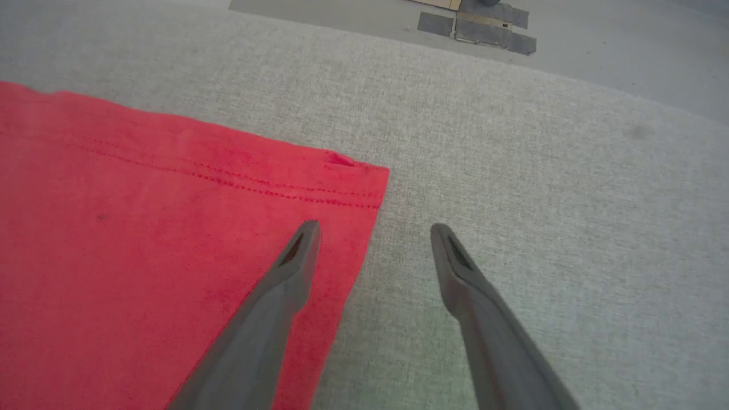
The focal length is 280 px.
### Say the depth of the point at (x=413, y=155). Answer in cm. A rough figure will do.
14

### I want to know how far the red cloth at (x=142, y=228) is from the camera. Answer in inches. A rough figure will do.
4

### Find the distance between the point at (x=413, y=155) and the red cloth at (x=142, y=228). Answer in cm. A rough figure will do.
12

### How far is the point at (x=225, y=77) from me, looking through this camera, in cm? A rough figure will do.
15

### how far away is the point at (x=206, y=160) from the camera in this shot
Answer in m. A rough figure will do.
0.12

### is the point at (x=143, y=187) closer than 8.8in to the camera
Yes.

